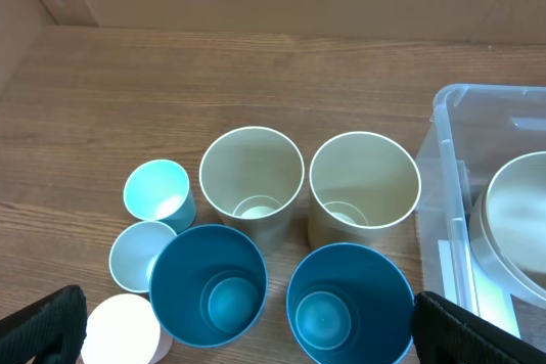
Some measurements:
(1) Should the gripper move right or left so that it ends up farther from the light-blue cup at <158, 197>?
Solution: right
(2) Say the gripper slides left. Does it end up farther from the blue bowl at <211, 275>? Reply YES or NO.
Solution: NO
(3) Horizontally, relative to the container at <499, 123>, is the blue bowl at <211, 275> left or right in the picture?
Solution: left
(4) Which way in the image, up or down, should the robot move the light-blue cup at <158, 197> to put it at the container at <499, 123>?
Solution: up
